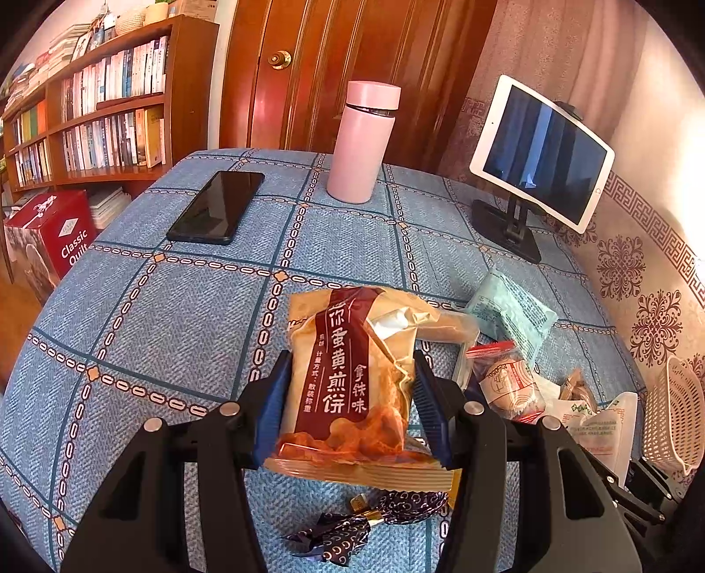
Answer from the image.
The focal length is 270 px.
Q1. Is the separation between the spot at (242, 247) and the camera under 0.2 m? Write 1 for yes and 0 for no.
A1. 0

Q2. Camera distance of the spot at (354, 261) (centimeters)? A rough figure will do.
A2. It's roughly 27 cm from the lens.

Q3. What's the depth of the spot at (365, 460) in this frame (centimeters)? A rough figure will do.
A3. It's roughly 8 cm from the lens.

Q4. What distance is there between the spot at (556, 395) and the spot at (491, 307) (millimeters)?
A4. Roughly 108 mm.

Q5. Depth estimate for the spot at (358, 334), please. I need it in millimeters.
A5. About 104 mm from the camera.

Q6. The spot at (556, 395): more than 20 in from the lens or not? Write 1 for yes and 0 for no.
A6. 0

